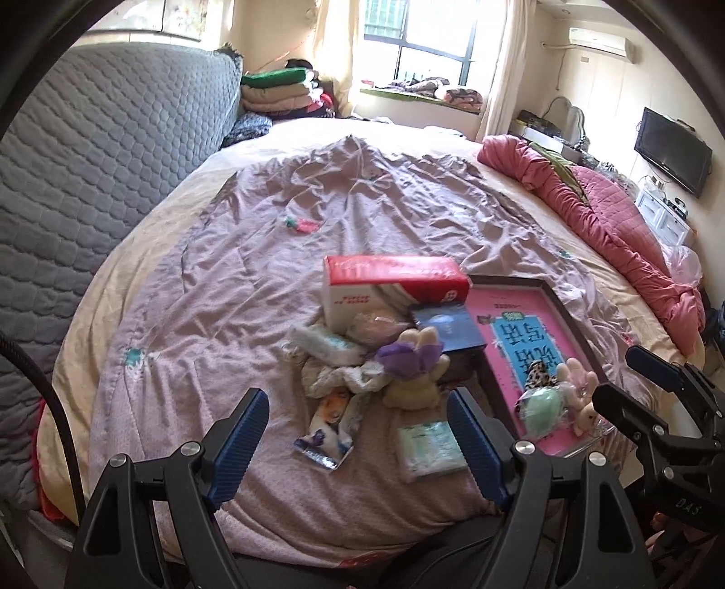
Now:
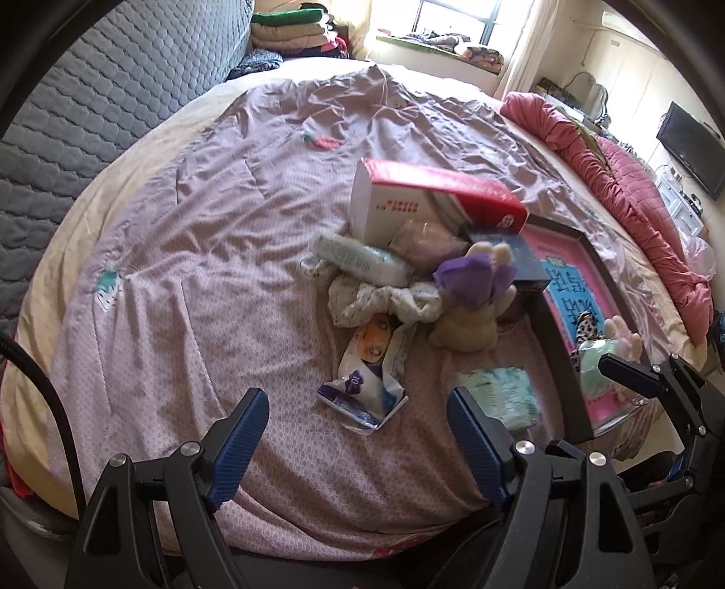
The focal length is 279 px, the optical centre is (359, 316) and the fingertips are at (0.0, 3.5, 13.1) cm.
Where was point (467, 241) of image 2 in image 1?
[411, 321]
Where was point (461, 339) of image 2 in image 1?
[406, 400]
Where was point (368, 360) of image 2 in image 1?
[329, 421]
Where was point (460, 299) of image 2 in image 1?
[396, 374]
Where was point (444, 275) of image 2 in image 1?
[381, 358]
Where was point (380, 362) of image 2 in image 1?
[338, 422]
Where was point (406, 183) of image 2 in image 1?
[358, 280]
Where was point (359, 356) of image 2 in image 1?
[323, 418]
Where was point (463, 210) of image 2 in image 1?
[408, 294]
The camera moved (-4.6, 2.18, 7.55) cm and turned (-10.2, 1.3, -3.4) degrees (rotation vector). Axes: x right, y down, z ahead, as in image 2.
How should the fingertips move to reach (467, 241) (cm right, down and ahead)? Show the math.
Same point in image 1: (411, 321)
Lens distortion: too large to triangulate
Depth by eye: about 24.0 cm
Right of the camera: about 10.1 cm
Down from the camera: about -7.1 cm
Offset = (right, down, depth) - fingertips = (10.1, -7.1, 24.0) - (0.0, 3.5, 13.1) = (10.1, -10.6, 10.9) cm
Between the fingers? no
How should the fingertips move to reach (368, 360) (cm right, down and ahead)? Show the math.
Same point in image 1: (329, 421)
Lens distortion: small
Corrected for the turn = (329, 421) rotated by (10.2, -1.3, 3.4) degrees = (320, 366)
Disparity in x = 320 - 368 = -48 px
Pixels from centre = 320 - 359 = -39 px
Depth = (focal length * move right - pixels from centre * move ahead) / disparity = (279 * (-4.6) - (-39) * 7.55) / (-48) = (-1283.4 - (-294.45)) / (-48) = -988.95 / (-48) = 20.6 cm
Right of the camera = (x - centre x) * depth / focal length = (368 - 359) * 20.6 / 279 = 0.7 cm
Down from the camera = (y - centre y) * depth / focal length = (360 - 316) * 20.6 / 279 = 3.2 cm
Offset = (right, down, depth) - fingertips = (0.7, 3.2, 20.6) - (0.0, 3.5, 13.1) = (0.7, -0.3, 7.5) cm
Between the fingers? no
